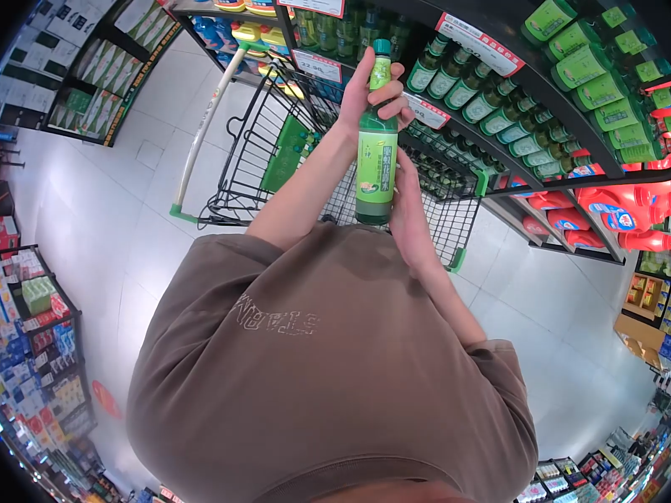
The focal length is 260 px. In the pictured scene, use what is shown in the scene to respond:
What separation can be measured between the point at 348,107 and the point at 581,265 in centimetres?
225.2

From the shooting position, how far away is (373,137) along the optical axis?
0.284 metres

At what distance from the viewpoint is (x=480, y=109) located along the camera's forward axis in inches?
17.45

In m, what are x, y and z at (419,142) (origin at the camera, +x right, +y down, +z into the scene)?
(0.277, -0.368, 0.781)

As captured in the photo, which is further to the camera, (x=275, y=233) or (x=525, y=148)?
(x=525, y=148)

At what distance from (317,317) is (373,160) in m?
0.188

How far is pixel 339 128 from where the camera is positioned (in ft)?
1.031

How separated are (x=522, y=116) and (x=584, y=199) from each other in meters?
0.482

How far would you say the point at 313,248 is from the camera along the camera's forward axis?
349 mm

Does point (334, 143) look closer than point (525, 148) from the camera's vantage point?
Yes

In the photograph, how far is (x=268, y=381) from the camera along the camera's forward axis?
16.6 centimetres

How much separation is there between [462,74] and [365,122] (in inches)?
12.75

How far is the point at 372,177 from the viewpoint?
0.303 metres

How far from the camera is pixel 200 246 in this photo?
314 millimetres

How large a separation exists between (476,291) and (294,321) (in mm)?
1556

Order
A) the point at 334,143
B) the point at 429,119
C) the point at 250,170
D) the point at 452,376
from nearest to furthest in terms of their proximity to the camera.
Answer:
the point at 452,376 → the point at 334,143 → the point at 429,119 → the point at 250,170

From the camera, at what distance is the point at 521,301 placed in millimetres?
1423

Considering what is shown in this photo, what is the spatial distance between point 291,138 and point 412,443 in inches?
33.16

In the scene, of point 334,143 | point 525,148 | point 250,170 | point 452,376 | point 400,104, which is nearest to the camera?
point 452,376

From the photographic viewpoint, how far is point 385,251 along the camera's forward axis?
405 millimetres

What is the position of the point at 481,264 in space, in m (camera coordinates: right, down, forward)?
(0.913, 0.087, 1.441)

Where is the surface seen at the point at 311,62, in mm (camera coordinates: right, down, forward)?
(-69, -488, 536)

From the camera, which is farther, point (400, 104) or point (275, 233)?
point (275, 233)
